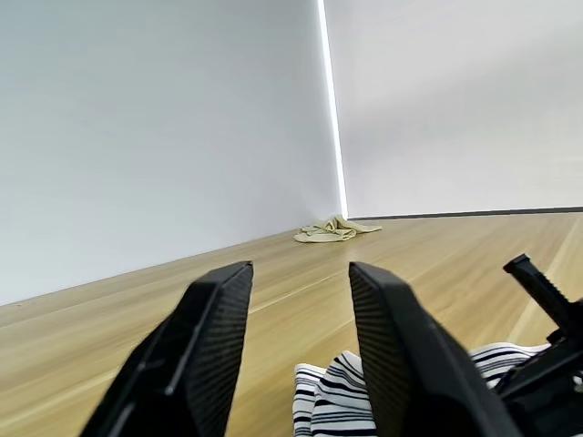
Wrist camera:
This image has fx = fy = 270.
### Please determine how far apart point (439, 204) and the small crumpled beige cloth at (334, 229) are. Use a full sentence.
Between point (439, 204) and the small crumpled beige cloth at (334, 229), the distance is 35.3cm.

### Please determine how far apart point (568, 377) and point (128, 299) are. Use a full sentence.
Between point (568, 377) and point (128, 299), the distance is 54.8cm.

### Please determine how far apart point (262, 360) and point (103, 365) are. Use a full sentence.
Between point (262, 360) and point (103, 365), the distance is 17.5cm.

